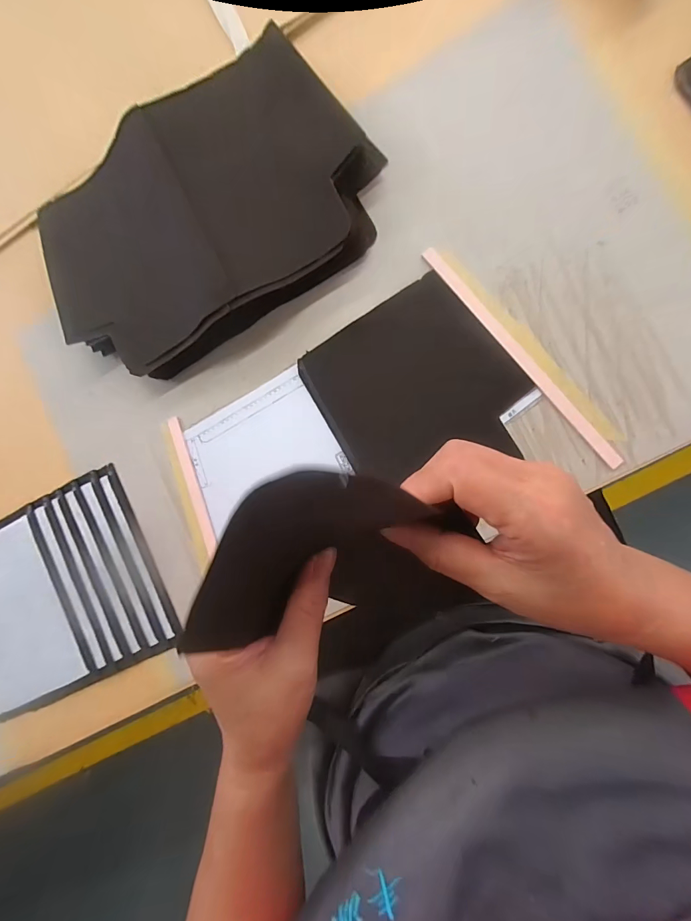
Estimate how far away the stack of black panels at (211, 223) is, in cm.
31.5
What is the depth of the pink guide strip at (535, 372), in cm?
29.9
